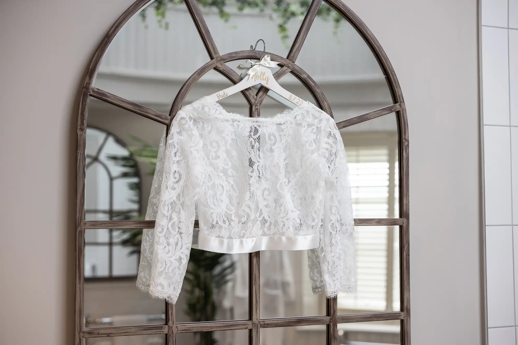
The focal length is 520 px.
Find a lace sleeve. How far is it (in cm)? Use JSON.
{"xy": [174, 212], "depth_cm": 113.4}
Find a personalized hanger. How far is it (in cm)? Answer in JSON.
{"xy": [258, 79], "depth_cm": 123.3}
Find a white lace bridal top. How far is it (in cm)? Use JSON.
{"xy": [250, 195], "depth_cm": 117.8}
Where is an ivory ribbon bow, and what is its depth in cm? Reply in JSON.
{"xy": [258, 65], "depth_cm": 123.5}
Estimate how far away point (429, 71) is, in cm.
140.2
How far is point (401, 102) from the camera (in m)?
1.344
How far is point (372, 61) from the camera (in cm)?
134.7
